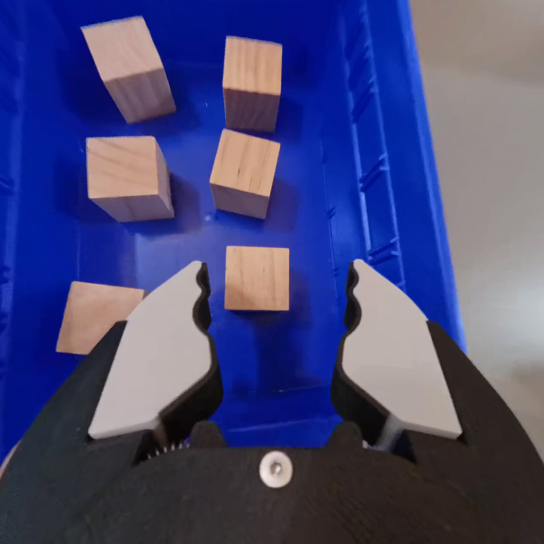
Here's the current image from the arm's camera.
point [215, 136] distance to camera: 8.7 in
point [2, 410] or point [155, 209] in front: Point [2, 410]
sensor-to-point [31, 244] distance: 6.2 in
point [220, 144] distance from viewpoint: 7.1 in
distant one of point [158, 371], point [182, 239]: Point [182, 239]
